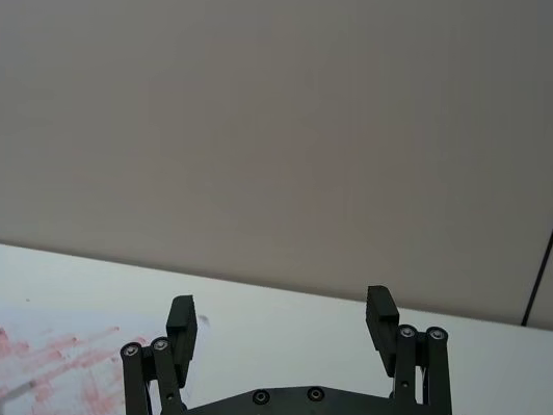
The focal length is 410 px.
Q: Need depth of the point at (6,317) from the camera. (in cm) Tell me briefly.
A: The depth is 40.9cm.
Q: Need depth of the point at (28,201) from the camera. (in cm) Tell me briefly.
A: The depth is 51.0cm.
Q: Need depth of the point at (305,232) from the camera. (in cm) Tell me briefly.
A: The depth is 43.3cm.
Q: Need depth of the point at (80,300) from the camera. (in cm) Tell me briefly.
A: The depth is 43.6cm.
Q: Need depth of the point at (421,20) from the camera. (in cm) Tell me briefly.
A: The depth is 30.3cm.
